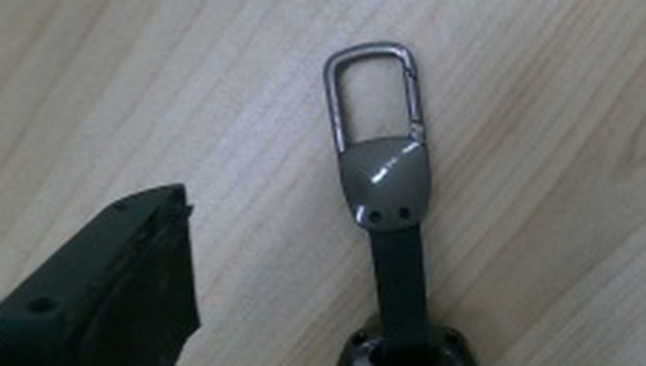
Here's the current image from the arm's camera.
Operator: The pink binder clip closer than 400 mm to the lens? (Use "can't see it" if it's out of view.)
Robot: can't see it
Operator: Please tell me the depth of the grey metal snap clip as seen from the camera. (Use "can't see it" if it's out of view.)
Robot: ~148 mm
